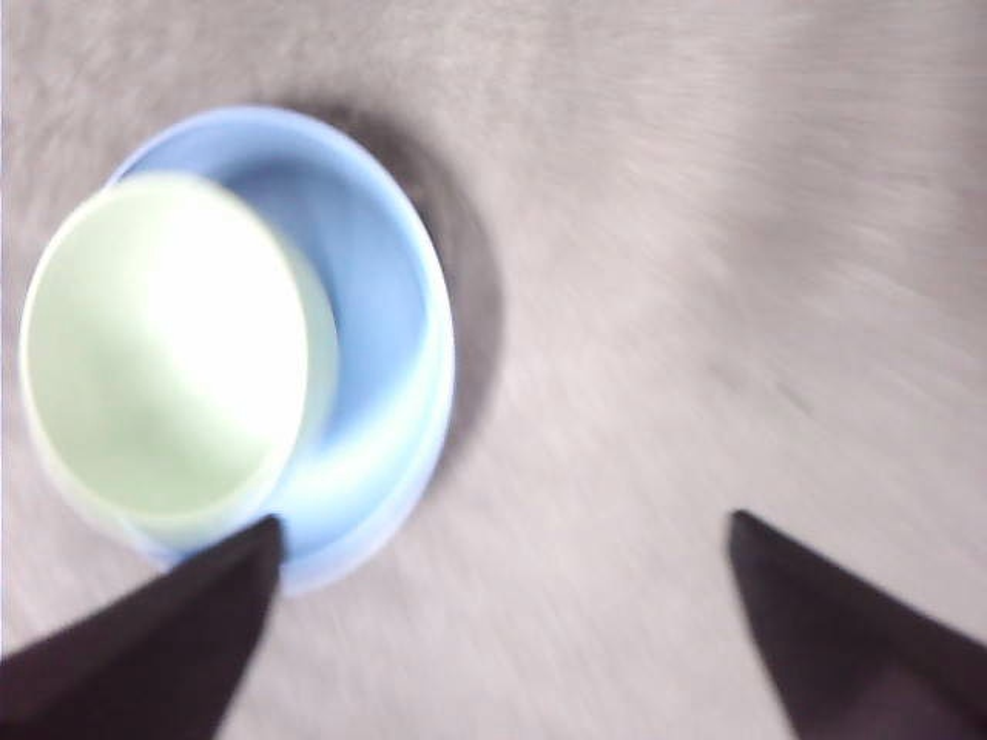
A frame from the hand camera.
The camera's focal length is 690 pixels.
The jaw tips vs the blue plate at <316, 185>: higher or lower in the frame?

Lower.

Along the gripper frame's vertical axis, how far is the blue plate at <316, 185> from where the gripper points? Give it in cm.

3.8 cm up.

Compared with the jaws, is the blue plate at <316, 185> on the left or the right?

Left.

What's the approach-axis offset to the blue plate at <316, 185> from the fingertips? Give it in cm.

Roughly 19.2 cm.

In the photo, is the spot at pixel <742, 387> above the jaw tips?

Yes.

